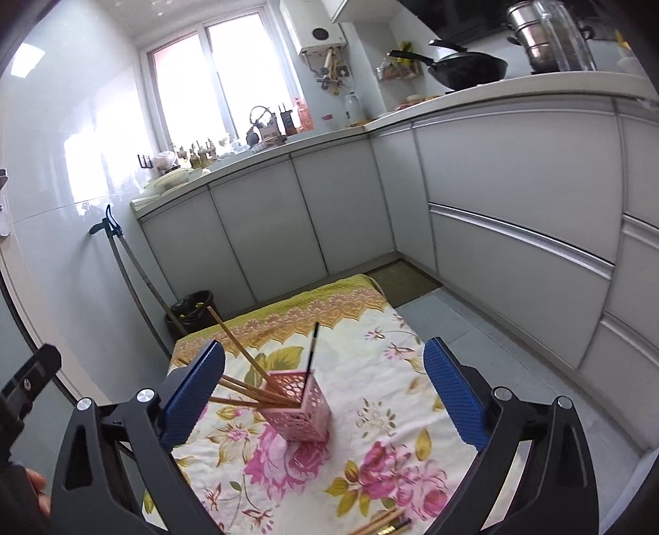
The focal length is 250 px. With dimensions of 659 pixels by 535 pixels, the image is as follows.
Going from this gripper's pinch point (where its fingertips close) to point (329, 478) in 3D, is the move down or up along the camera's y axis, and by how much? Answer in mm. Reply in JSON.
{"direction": "down", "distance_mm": 244}

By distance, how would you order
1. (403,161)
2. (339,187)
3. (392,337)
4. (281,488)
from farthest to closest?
(339,187) → (403,161) → (392,337) → (281,488)

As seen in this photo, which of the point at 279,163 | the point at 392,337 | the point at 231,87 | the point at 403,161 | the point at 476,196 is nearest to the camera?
the point at 392,337

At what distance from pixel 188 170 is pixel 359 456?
145.3cm

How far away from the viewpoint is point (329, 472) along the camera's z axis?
27.0cm

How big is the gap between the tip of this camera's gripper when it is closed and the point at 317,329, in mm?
450

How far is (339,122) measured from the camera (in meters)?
1.486

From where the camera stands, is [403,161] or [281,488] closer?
[281,488]

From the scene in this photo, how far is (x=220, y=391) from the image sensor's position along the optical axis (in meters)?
0.465

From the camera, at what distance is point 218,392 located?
0.461m

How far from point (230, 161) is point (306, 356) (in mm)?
1451

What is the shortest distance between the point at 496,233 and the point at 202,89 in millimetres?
1995

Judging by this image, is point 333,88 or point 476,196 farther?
point 333,88

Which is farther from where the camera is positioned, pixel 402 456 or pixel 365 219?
pixel 365 219

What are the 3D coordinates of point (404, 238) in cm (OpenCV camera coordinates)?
(39.6, -17.1, 122.1)

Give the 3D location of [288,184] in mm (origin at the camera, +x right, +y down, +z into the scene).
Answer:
(-167, -399, 1108)

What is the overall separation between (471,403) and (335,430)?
0.335 metres

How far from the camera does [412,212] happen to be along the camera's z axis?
103.7cm

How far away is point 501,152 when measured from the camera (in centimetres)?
46.3

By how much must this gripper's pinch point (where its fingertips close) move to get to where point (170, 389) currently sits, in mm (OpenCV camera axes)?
(-56, 5, -58)

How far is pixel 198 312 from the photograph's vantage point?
3.002ft

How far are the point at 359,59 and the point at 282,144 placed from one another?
79.2 cm

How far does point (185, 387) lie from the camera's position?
0.075 m

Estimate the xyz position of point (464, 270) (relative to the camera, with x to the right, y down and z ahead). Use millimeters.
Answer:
(509, -4, 827)

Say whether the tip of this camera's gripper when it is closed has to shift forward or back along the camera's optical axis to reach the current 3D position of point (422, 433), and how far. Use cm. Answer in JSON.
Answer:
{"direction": "forward", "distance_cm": 15.2}

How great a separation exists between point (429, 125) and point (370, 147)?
48.8 centimetres

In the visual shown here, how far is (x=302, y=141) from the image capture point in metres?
1.040
